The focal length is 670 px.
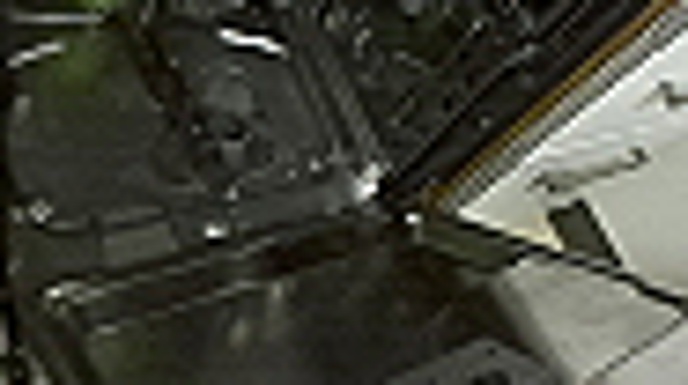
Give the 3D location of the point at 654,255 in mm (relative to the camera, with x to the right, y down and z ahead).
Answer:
(631, 128, 1328)

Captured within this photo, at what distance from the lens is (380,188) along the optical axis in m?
1.054

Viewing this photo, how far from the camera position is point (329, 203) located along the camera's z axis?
1.027 metres

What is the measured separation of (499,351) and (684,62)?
0.494 meters

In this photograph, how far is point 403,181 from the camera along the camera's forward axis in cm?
104.6

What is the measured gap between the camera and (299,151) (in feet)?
3.052

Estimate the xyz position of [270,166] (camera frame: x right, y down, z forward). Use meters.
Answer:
(-0.099, -0.035, 0.918)

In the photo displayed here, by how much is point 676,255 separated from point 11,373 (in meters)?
1.156

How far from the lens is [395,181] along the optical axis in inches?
41.41

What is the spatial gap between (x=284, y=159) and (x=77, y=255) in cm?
28.8

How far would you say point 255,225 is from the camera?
38.08 inches

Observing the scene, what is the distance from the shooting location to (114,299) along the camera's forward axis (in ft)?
2.705

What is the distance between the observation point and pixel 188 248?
91.0cm

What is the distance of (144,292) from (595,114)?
0.600m

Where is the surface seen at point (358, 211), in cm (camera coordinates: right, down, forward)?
(2.3, 2.7, 98.8)

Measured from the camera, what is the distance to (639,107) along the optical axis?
882 mm
